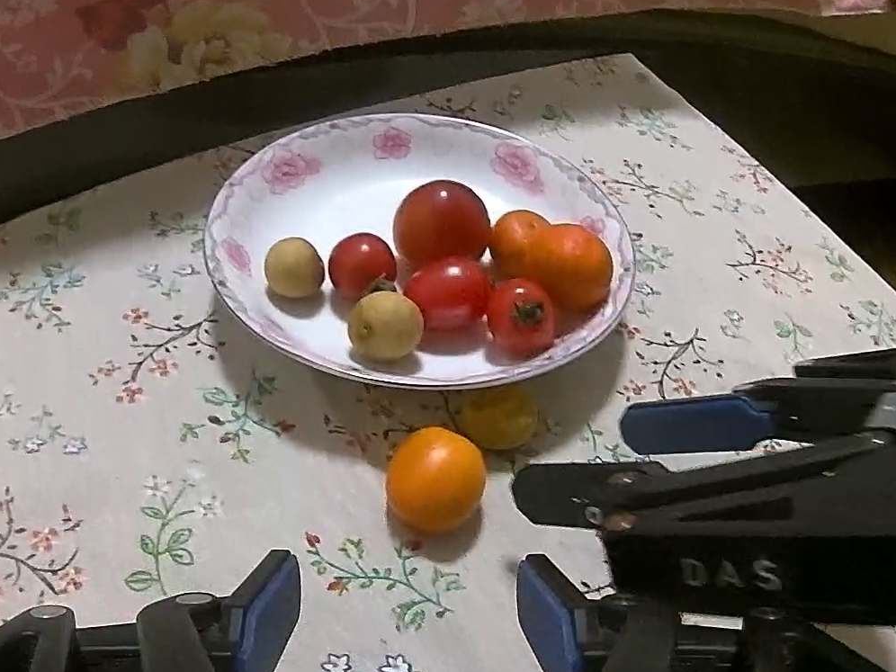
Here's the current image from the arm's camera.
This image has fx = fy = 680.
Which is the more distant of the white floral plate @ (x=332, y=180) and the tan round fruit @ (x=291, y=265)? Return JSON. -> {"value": "white floral plate"}
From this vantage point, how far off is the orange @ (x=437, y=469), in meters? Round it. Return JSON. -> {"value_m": 0.21}
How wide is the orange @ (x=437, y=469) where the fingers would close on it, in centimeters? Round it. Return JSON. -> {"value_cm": 3}
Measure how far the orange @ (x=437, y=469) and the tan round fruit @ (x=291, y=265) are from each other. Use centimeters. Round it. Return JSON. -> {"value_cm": 11}
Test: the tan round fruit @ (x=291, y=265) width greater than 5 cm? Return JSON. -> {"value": false}
